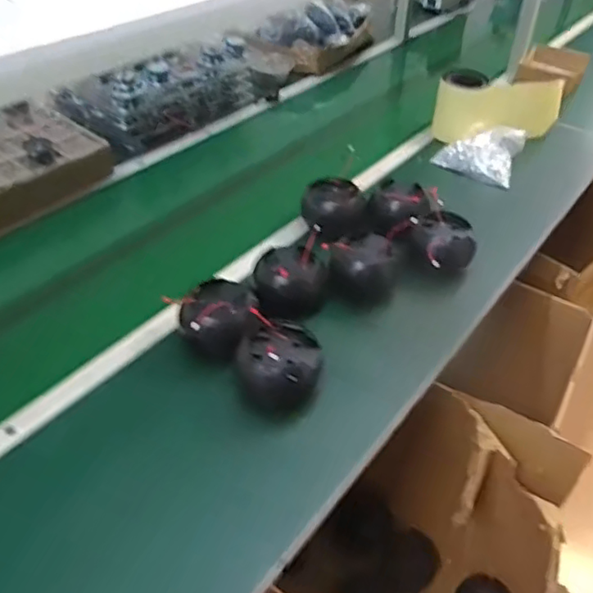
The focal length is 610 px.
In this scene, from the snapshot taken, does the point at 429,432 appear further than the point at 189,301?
Yes

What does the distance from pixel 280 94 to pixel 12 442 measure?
115.9 centimetres

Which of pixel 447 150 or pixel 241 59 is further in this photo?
pixel 241 59

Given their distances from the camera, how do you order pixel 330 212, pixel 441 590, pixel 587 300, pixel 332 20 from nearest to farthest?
pixel 330 212 → pixel 441 590 → pixel 587 300 → pixel 332 20

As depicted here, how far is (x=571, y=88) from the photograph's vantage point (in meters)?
1.663

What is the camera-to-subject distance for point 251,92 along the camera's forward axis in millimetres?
1665

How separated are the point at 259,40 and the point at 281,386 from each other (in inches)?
48.82

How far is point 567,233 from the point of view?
68.87 inches

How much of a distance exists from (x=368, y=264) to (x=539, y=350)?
635mm

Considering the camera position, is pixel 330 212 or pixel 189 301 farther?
pixel 330 212

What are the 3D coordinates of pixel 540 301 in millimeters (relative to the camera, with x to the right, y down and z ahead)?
(596, 10, 1443)

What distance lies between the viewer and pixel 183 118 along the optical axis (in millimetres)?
1557

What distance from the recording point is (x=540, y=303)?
4.746 ft

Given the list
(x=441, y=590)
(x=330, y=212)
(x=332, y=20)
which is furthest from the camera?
(x=332, y=20)

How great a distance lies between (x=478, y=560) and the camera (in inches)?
54.22

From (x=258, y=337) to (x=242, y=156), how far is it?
952 millimetres

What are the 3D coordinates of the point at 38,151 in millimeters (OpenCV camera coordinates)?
(-528, -304, 1287)

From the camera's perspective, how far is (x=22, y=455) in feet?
2.960

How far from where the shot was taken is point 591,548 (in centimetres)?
166.2

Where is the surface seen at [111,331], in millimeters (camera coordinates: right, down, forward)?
(-363, 65, 1257)

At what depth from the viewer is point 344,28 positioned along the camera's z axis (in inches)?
72.34

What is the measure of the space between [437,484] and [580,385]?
0.423 m

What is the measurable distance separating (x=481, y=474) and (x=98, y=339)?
0.788m
